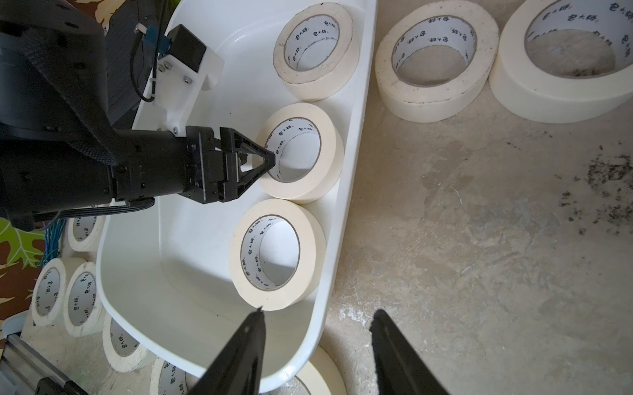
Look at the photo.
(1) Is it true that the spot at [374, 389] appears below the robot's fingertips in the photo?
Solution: Yes.
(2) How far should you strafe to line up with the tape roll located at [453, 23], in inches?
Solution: Just about 5.8 inches to the right.
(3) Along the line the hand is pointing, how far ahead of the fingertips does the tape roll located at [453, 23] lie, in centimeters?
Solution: 23.3 centimeters.
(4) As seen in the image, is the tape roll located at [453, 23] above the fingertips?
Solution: Yes.
